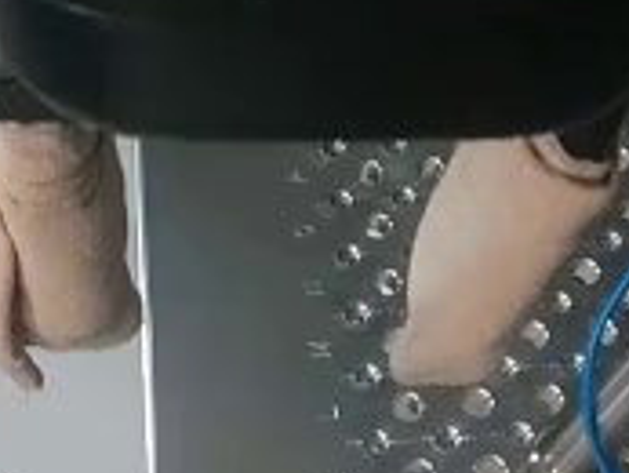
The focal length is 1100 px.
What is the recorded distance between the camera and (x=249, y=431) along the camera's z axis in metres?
0.310

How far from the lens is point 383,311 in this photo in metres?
0.333

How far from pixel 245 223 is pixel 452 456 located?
0.094 m

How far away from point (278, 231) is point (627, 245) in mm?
107

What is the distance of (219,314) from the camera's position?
0.328m

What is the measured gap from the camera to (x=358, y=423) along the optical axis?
1.030 feet

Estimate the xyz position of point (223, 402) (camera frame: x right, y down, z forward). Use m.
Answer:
(-0.026, 0.047, 0.314)

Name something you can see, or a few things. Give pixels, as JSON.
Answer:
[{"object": "blue cable", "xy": [594, 372]}]

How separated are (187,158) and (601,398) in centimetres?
15.4

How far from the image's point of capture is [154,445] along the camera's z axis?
1.002ft

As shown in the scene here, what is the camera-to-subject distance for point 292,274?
13.27 inches

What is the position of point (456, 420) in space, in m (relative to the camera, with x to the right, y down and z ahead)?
(0.040, 0.052, 0.317)

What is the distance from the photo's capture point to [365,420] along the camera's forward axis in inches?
12.38

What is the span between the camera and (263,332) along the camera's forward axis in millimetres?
326
